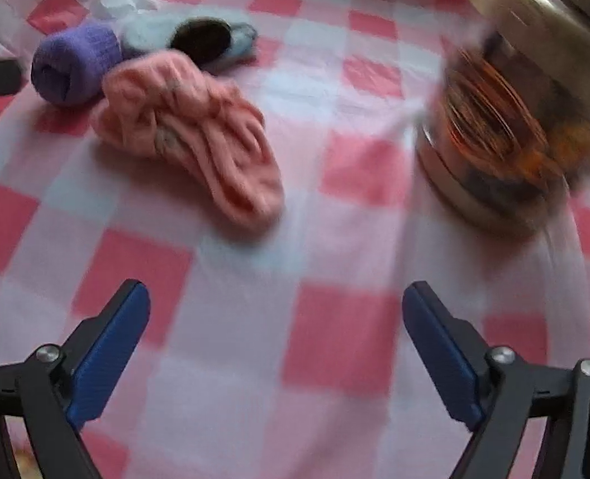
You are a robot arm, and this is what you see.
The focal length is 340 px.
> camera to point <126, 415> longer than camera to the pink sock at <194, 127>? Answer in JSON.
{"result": false}
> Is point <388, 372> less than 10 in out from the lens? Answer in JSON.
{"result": true}
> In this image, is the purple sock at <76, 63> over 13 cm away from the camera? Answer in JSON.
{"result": true}
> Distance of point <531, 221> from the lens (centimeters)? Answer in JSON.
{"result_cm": 18}
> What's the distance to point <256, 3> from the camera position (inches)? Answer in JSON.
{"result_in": 12}
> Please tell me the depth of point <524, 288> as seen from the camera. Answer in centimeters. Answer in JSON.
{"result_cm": 18}
